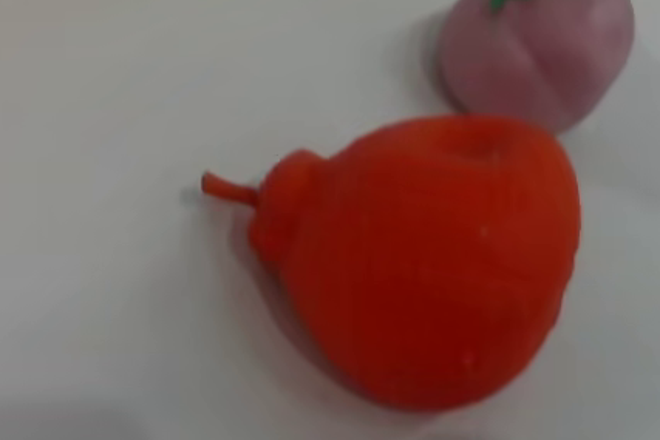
How wide does the red toy at (421, 247) measure?
A) 3.4 centimeters
B) 5.0 centimeters
C) 7.6 centimeters
C
